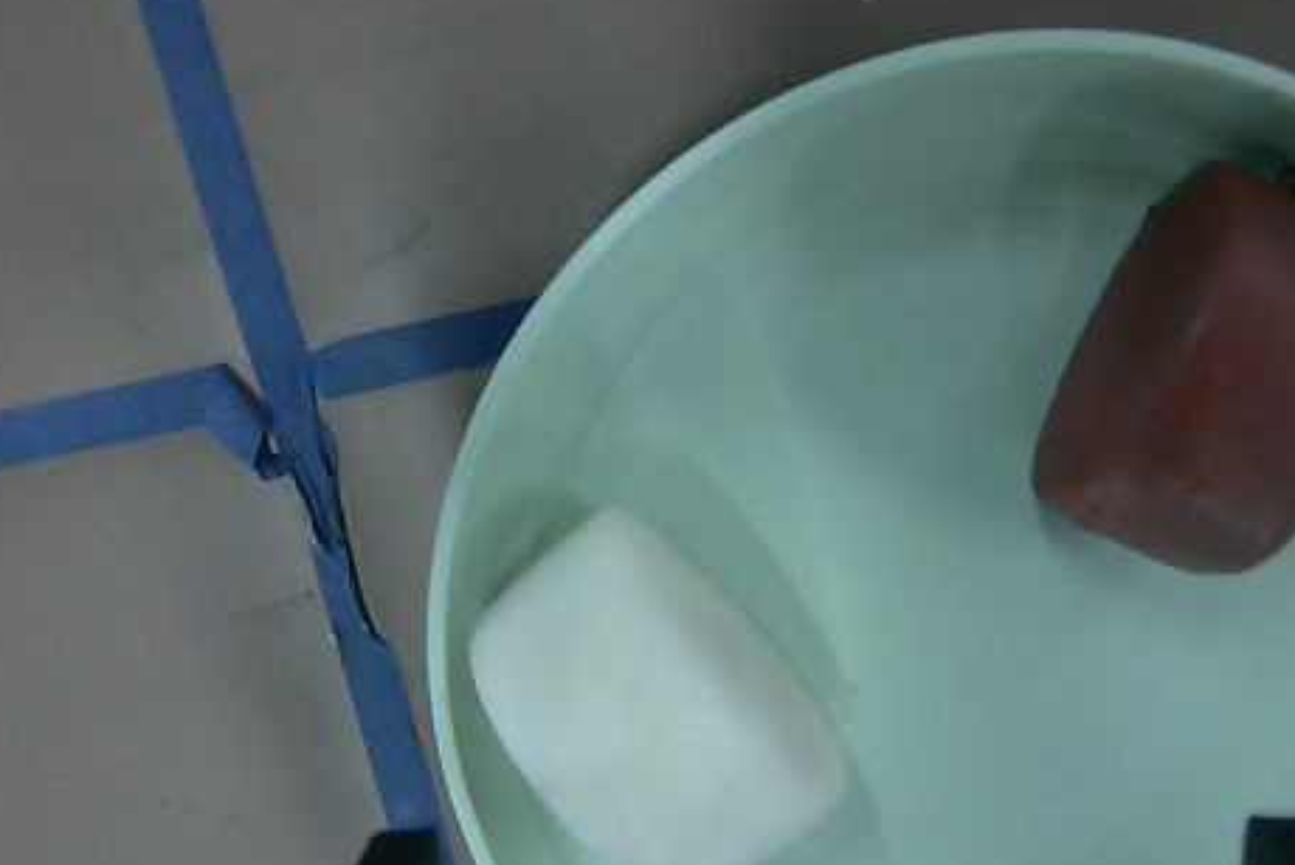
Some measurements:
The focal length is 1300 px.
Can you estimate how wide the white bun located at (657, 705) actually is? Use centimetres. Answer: That'd be about 4 cm.
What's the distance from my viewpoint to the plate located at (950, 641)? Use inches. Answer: That's 9 in.
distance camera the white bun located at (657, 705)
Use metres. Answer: Estimated at 0.20 m.
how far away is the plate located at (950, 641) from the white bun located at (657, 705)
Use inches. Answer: The distance is about 2 in.
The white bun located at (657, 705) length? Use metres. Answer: It's about 0.06 m long.
